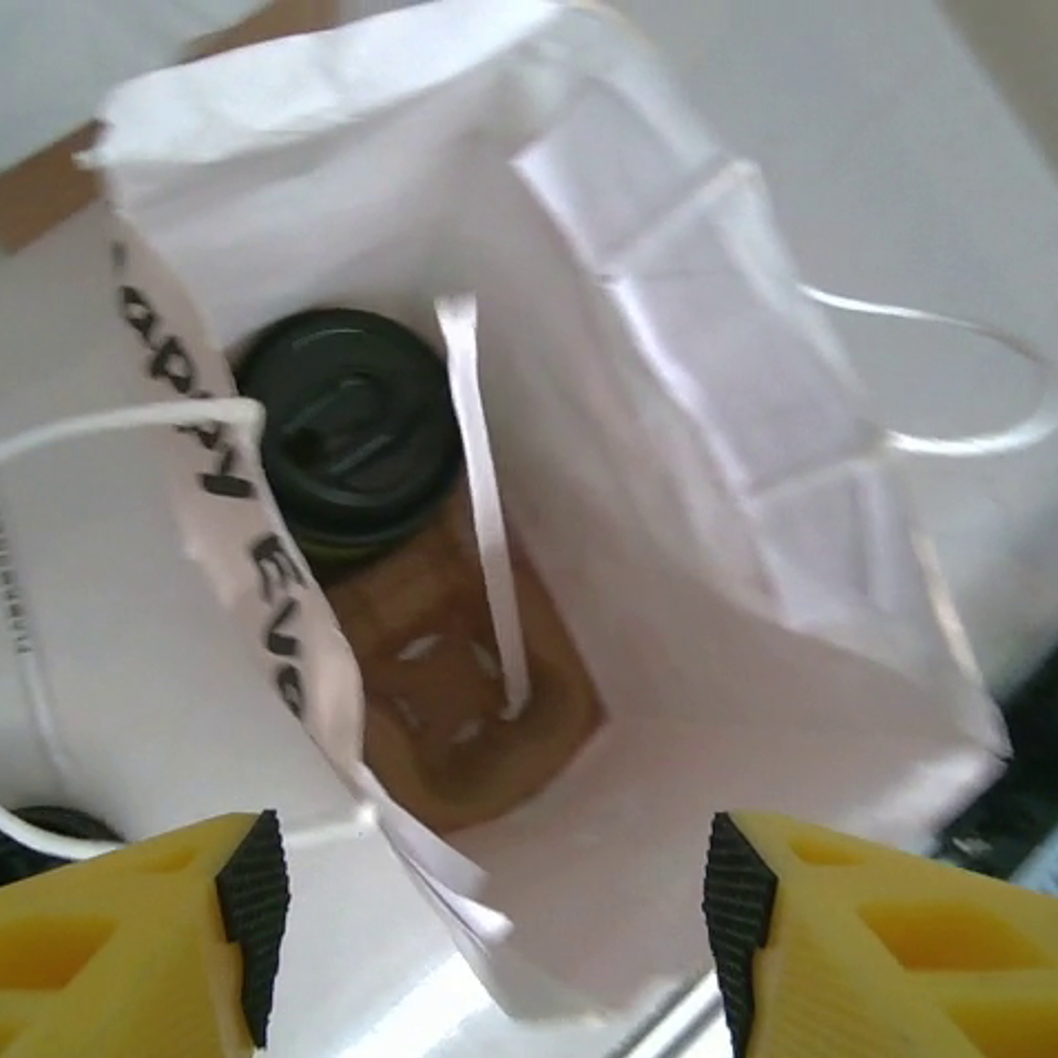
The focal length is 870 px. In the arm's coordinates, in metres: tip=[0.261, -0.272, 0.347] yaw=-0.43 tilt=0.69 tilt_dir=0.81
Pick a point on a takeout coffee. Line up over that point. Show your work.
Takeout coffee: at (348, 430)
Going straight down, the gripper lands at: (395, 793)
Offset right in the image ≈ 0.001 m
Offset up in the image ≈ 0.110 m
Image right, in the arm's axes = (cos(yaw), sin(yaw)) = (cos(-0.43), sin(-0.43)) = (0.909, -0.417)
Image up, in the arm's axes = (-sin(yaw), cos(yaw)) = (0.417, 0.909)
Move = offset right × image right + offset up × image up = 0.001 × (0.909, -0.417) + 0.110 × (0.417, 0.909) = (0.047, 0.100) m
New position = tip + move = (0.261, -0.272) + (0.047, 0.100) = (0.308, -0.172) m
Length of the move = √(0.047² + 0.100²) = 0.110 m
Lined up before the move (within 0.02 m)? 0.110 ≥ 0.02, so no
